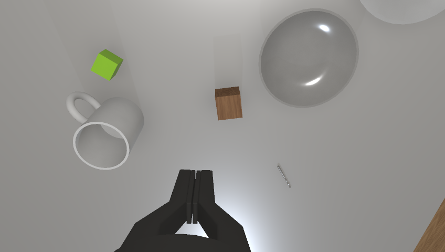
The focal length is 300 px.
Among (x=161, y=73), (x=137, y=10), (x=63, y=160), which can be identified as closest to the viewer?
(x=137, y=10)

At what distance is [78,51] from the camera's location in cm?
40.8

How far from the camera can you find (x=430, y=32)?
1.323 ft

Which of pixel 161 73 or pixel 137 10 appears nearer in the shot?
pixel 137 10

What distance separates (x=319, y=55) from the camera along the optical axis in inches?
16.16

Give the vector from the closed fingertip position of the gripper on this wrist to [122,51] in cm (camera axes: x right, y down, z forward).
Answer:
(-12.1, -13.3, 23.2)

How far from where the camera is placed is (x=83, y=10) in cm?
38.5

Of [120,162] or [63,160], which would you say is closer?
[120,162]

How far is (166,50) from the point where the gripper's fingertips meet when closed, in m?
0.275

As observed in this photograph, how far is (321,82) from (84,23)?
1.080 ft

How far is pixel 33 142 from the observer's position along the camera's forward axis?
1.537 ft

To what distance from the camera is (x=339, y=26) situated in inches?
14.93

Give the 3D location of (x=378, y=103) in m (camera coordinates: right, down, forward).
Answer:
(0.233, -0.033, 0.447)

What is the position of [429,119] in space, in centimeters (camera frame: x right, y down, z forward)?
(31.9, -1.0, 46.0)

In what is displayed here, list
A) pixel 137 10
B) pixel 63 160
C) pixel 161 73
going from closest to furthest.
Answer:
pixel 137 10, pixel 161 73, pixel 63 160

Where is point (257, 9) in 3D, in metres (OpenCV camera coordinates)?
(0.044, -0.151, 0.387)

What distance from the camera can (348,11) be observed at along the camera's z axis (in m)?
0.390

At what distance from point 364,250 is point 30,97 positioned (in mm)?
640

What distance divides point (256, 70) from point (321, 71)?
0.297 feet

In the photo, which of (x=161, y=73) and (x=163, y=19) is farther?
(x=161, y=73)

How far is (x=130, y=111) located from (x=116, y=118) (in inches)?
1.60

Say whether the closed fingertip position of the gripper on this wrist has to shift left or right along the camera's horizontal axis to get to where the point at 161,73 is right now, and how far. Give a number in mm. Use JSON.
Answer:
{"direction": "left", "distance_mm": 70}

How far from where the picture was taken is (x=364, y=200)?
527 mm

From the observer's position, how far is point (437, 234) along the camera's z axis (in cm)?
160.5

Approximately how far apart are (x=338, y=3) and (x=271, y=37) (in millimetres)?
98

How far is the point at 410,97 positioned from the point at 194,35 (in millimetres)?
328

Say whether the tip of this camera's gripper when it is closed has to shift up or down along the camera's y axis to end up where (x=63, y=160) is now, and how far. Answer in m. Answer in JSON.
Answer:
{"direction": "down", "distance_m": 0.025}
